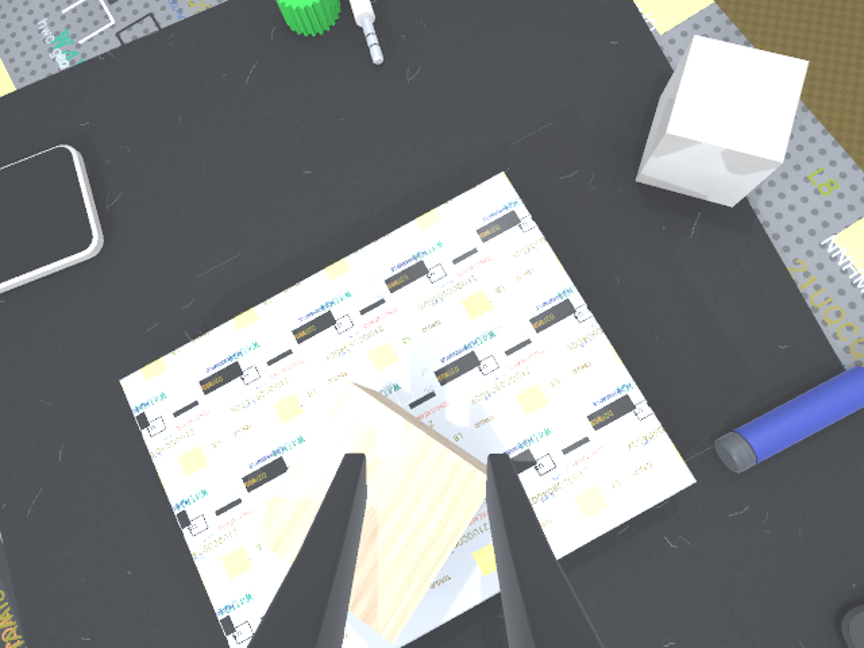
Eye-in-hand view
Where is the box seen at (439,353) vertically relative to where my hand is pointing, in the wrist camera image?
0.3cm up

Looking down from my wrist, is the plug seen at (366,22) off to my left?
yes

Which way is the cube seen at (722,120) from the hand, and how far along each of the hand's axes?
13.5cm to the right, 10.8cm up, 12.6cm forward

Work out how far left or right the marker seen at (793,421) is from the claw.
17.2cm to the right

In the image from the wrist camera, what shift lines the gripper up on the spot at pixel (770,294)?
17.9cm to the right, 2.3cm up

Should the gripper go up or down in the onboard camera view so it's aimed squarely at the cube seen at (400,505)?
down

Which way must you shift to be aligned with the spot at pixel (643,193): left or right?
right

